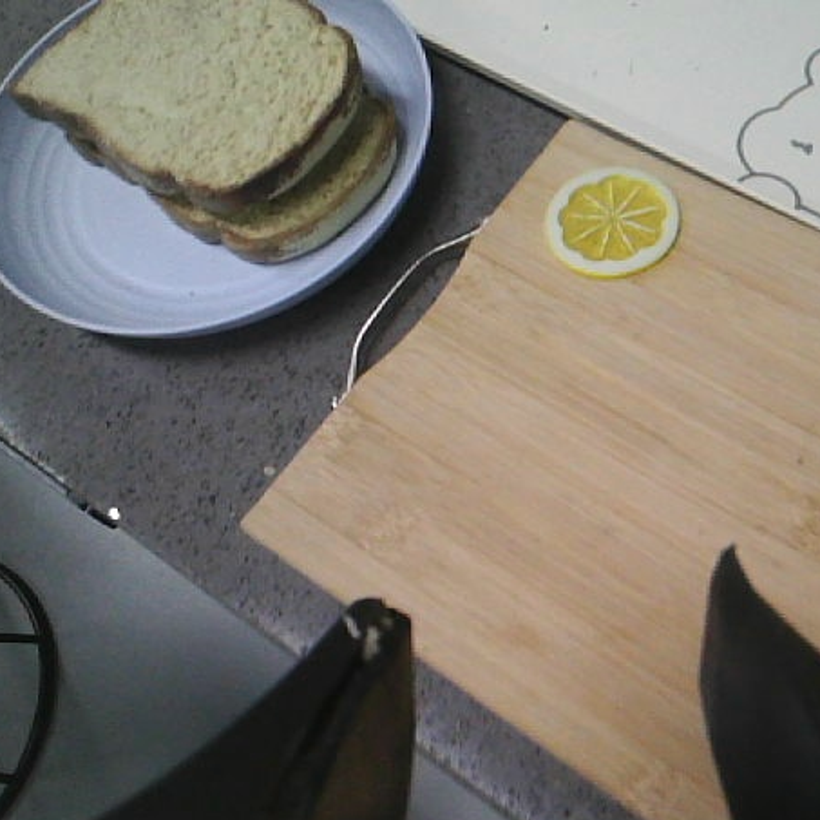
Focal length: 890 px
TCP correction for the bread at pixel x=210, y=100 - left 147 mm and up 61 mm
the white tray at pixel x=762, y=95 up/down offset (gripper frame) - up 63 mm
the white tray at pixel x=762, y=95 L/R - right
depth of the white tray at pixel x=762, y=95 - 428 mm
